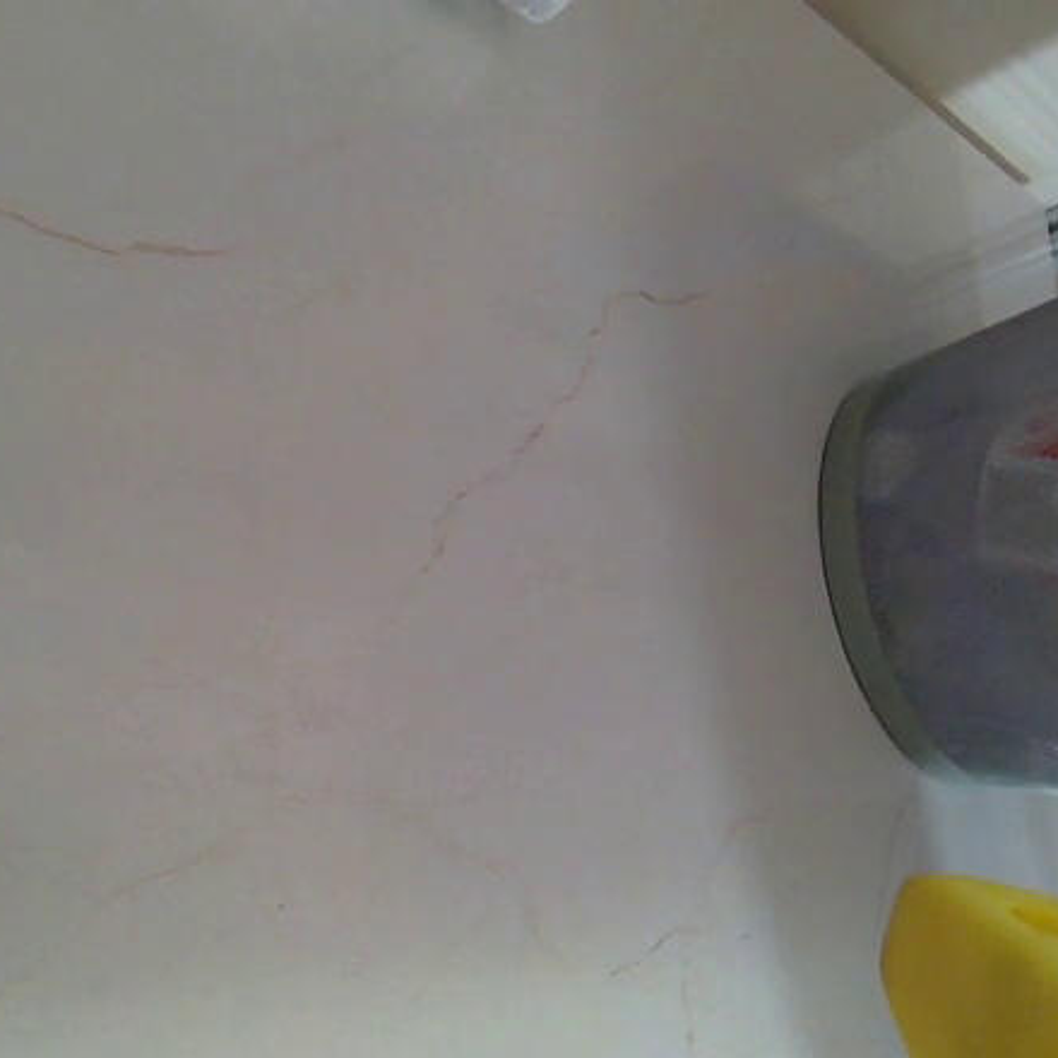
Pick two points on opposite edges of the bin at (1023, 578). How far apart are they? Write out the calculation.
Actual span ≈ 19.8 cm
Edges: (999, 323), (999, 782)
Apparent span = 782 - 323 = 459 px
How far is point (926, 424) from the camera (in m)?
0.393
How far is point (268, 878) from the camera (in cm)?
24.2
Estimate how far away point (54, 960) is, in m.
0.209
